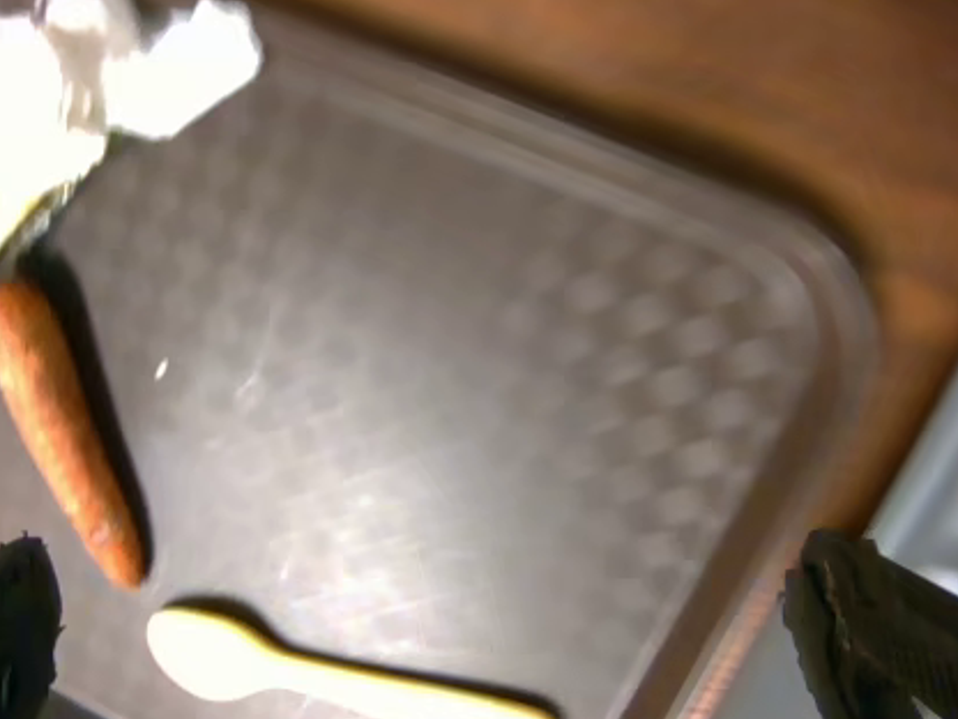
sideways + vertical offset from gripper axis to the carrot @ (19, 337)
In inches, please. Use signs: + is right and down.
-5.4, 1.6
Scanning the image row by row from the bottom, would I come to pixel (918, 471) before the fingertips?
no
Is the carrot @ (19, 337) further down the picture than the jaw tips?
no
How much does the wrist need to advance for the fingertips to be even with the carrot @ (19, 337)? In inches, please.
6.4
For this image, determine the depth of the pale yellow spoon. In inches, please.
11.2
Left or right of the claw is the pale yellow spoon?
left
